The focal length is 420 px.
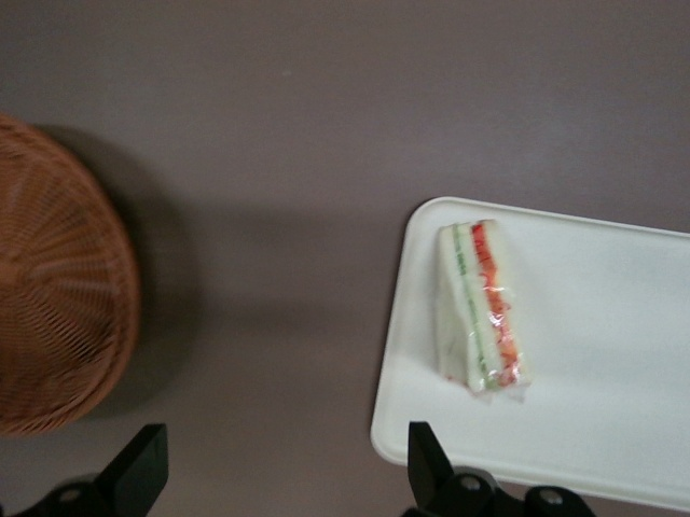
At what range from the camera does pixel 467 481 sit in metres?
0.104

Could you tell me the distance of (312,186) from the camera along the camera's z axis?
37.8cm

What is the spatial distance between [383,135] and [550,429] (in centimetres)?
32.5

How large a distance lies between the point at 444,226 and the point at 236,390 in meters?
0.262

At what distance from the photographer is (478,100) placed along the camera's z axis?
35.5 cm

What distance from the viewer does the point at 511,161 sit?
363mm

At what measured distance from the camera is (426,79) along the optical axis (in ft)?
1.162

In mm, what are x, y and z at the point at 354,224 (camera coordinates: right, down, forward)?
(6, -36, 383)

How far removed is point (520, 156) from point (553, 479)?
321 mm

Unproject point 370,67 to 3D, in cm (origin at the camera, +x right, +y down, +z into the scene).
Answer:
(1.9, -16.8, 35.5)

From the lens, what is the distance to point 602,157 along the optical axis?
0.357 metres

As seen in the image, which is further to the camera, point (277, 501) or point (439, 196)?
point (277, 501)

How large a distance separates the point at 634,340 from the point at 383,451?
0.261 meters

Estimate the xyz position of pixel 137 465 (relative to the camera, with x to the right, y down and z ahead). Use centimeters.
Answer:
(-6.0, 5.8, 11.9)

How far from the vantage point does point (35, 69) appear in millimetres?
372

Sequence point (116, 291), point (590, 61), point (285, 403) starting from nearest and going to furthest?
point (590, 61), point (116, 291), point (285, 403)

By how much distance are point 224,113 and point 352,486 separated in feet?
1.282

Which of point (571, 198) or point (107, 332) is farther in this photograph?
point (107, 332)

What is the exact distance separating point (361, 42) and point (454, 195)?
0.153 m

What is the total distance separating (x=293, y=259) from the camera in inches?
15.46

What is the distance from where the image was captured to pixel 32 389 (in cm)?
41.4

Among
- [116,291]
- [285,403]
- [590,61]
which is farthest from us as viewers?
[285,403]

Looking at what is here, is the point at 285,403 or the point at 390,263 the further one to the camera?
the point at 285,403
